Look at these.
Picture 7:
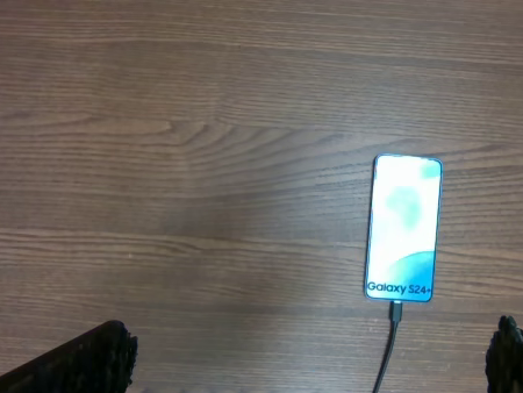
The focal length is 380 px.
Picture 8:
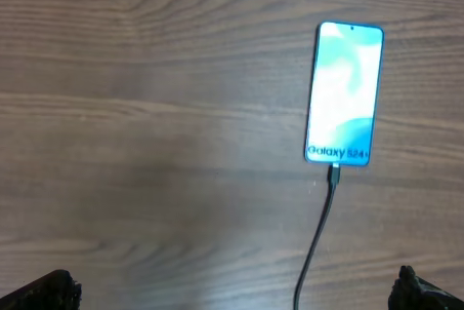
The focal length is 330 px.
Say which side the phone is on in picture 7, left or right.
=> right
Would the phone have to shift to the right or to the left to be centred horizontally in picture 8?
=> left
